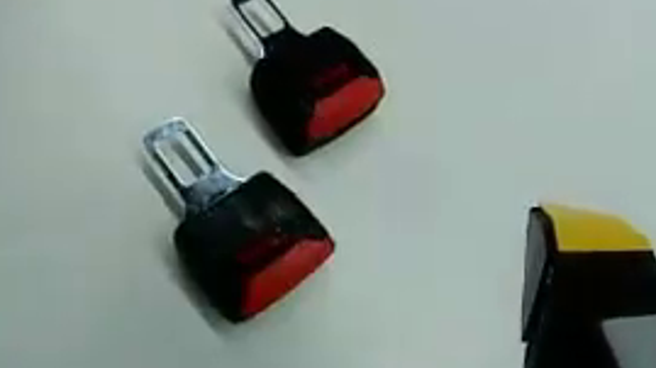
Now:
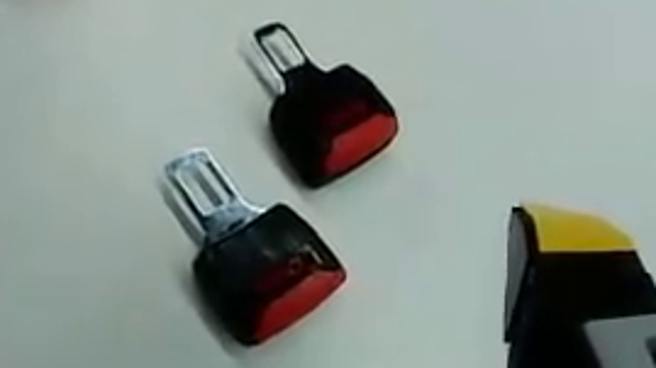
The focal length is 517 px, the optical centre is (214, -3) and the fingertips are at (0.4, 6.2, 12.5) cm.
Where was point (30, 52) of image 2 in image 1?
[6, 30]
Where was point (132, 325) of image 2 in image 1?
[117, 304]
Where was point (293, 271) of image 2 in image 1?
[278, 242]
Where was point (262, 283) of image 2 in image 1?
[246, 256]
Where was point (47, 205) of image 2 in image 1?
[26, 183]
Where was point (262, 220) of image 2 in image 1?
[244, 189]
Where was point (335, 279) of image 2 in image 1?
[323, 249]
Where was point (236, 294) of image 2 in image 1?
[220, 267]
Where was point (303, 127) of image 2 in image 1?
[285, 93]
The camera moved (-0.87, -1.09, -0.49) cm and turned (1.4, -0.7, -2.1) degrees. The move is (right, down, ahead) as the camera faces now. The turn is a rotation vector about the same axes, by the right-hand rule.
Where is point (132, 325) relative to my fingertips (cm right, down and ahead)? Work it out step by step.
Match in image 1: (117, 304)
Lens distortion: too large to triangulate
Estimated depth ≈ 18.1 cm
Right of the camera ≈ -3.4 cm
Down from the camera ≈ 13.6 cm
From the fingertips = (right, down, depth) − fingertips = (-3.4, 13.6, 18.1) − (0.4, 6.2, 12.5) = (-3.8, 7.4, 5.6) cm
Is that point where the fingertips would close? no
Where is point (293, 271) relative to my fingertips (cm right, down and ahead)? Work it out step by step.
Match in image 1: (278, 242)
Lens distortion: too large to triangulate
Estimated depth ≈ 18.3 cm
Right of the camera ≈ 3.1 cm
Down from the camera ≈ 10.9 cm
From the fingertips = (right, down, depth) − fingertips = (3.1, 10.9, 18.3) − (0.4, 6.2, 12.5) = (2.7, 4.7, 5.8) cm
Is that point where the fingertips would close? no
